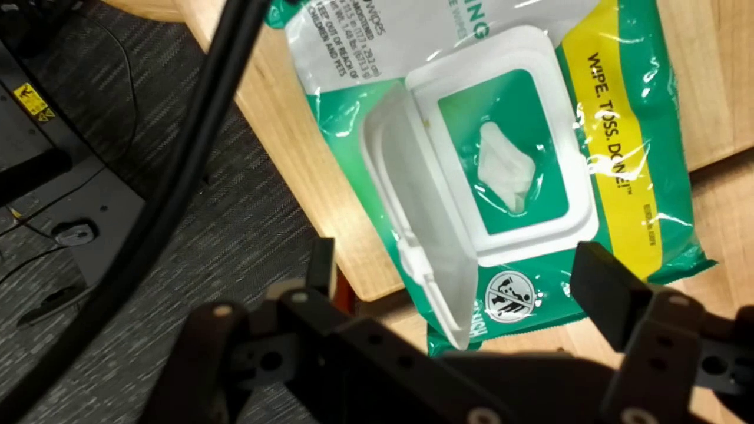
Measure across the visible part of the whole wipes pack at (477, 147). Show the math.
Real size: about 15.3 cm
Opposite edges: (349, 180), (677, 96)
Size in the image = sqrt((677 - 349)^2 + (180 - 96)^2) = 339 px
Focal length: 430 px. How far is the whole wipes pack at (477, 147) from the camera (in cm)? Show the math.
Distance from the camera = focal length * real size / size in the image = 430 * 15.3 / 339 = 19.4 cm
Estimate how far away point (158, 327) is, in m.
1.535
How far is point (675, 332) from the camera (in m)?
0.095
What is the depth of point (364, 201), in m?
0.224
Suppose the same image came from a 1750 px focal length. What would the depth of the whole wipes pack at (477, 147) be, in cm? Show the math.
Distance from the camera = focal length * real size / size in the image = 1750 * 15.3 / 339 = 79.0 cm
